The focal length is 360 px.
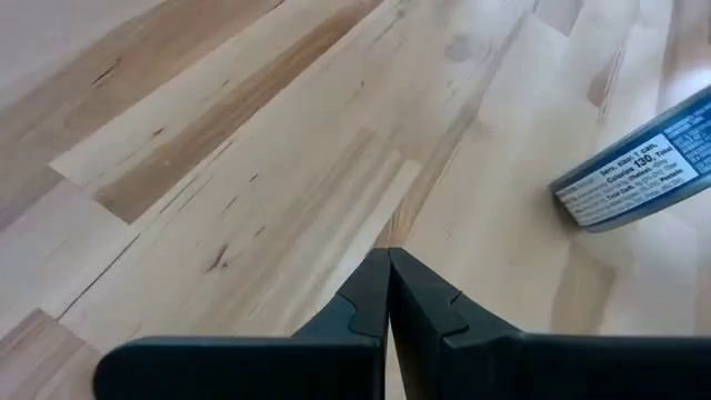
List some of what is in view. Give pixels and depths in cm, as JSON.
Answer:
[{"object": "tin", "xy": [651, 167], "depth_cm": 15.5}]

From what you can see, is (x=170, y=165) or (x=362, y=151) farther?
(x=362, y=151)

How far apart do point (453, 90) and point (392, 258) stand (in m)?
0.17

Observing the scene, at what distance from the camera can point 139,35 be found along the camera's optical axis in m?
0.19

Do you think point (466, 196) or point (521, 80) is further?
point (521, 80)

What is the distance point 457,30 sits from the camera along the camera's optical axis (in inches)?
10.42

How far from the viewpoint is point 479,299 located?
0.573 ft

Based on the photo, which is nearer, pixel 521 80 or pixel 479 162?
pixel 479 162

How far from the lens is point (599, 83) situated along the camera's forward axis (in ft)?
0.93

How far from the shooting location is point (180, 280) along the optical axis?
0.14 metres

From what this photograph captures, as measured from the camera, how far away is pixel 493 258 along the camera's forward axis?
0.19 m

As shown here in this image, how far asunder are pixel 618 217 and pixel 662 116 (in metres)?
0.05

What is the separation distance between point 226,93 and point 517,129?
0.589 ft

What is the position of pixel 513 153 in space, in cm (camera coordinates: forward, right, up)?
(22.4, 9.7, 3.1)

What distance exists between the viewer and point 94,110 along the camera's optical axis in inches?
6.51

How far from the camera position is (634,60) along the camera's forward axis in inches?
12.33

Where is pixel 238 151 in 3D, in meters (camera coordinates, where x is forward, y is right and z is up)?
(0.175, -0.058, 0.025)

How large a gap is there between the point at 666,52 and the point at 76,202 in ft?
1.53
